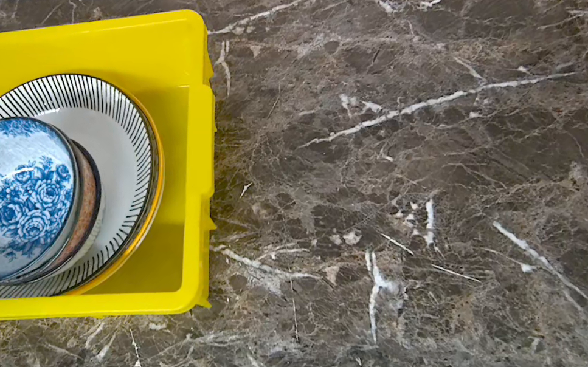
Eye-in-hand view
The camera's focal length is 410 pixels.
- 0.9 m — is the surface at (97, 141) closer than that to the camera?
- yep
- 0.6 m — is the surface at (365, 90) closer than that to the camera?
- yep
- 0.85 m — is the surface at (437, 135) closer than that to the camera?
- yep
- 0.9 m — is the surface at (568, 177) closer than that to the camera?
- yep
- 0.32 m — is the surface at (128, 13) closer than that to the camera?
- nope
